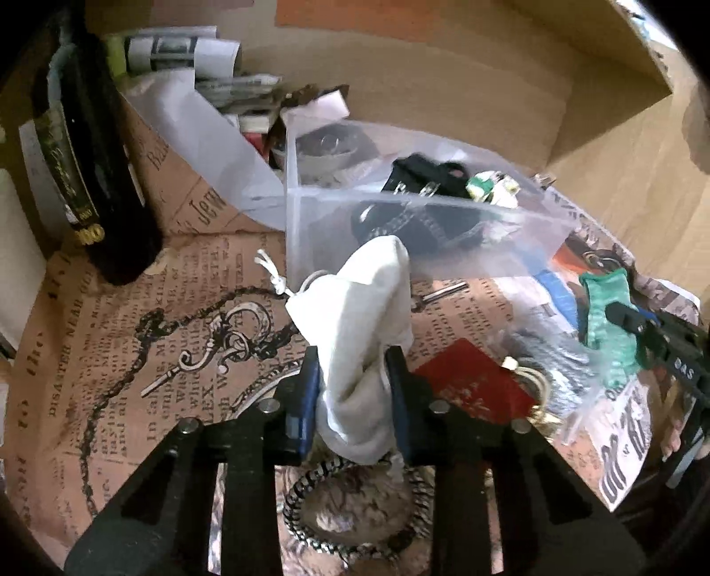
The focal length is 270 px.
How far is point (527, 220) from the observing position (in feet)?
0.563

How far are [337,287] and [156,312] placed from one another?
0.137 m

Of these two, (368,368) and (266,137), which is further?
(266,137)

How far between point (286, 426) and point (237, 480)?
0.027 metres

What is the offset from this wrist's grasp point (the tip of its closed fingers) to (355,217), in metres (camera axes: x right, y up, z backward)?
(0.001, 0.071, -0.010)

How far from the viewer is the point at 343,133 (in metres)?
0.251

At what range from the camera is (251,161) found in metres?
0.235

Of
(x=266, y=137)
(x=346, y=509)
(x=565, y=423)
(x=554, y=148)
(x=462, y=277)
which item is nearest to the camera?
(x=346, y=509)

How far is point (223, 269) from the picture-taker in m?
0.188

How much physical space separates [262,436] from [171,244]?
0.664ft

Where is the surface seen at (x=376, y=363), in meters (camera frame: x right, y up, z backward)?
(0.009, -0.033, -0.111)

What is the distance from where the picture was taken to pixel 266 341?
0.503 ft

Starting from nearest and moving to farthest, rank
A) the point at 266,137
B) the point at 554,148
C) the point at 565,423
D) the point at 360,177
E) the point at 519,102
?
the point at 565,423
the point at 266,137
the point at 360,177
the point at 519,102
the point at 554,148

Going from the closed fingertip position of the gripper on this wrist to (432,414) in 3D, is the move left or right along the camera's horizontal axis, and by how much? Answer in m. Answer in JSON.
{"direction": "right", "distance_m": 0.024}

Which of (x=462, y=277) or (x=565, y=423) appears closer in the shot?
(x=565, y=423)

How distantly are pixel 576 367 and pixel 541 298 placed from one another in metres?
0.103

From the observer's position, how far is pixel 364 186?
29.4 cm

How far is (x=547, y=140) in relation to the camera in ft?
1.248

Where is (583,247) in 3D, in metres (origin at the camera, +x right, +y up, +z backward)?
(0.365, 0.061, -0.319)

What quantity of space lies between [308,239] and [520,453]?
136 mm

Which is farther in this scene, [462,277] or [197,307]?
[462,277]

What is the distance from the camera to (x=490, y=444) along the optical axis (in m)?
0.064

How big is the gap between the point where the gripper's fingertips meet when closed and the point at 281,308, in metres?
0.066

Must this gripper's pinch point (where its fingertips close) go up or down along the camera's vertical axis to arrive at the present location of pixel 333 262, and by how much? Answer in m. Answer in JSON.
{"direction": "up", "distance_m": 0.049}

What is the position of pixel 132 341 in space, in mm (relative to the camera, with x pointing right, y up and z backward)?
(-147, -37, -132)

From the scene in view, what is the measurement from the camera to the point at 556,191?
0.411m

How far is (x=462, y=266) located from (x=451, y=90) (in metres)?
0.308
